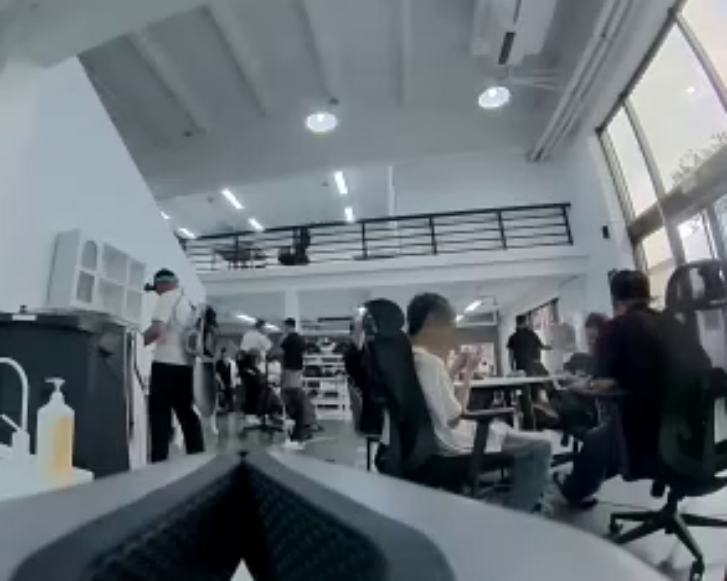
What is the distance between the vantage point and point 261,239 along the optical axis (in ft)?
23.926

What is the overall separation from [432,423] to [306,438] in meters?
3.437

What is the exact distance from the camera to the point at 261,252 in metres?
7.127

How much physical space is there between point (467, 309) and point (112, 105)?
828.1 centimetres

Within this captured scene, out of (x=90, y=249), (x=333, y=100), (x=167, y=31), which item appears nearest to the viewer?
(x=90, y=249)

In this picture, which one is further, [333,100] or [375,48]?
[333,100]

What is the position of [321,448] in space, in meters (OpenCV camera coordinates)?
(-0.411, 1.779, 4.115)

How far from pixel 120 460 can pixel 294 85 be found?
270.84 inches

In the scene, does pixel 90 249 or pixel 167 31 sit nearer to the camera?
pixel 90 249

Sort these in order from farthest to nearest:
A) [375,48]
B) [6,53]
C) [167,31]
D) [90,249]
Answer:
[375,48], [167,31], [90,249], [6,53]

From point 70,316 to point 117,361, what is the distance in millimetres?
306

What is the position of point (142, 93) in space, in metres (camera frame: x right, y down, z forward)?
(-3.846, -3.675, 5.462)

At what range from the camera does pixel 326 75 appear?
6.271 metres

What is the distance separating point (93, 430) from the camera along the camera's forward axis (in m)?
1.192

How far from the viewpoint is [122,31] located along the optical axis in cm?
125.3

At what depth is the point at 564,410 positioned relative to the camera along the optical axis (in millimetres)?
2768

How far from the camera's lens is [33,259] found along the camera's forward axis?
204.8 cm

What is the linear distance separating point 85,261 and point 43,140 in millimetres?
1076

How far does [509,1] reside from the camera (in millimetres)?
4463

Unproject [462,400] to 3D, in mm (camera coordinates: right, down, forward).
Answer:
(449, 484, 1702)

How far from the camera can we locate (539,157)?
7416 millimetres

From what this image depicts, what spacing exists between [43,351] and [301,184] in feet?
22.278

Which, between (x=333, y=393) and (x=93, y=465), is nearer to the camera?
(x=93, y=465)
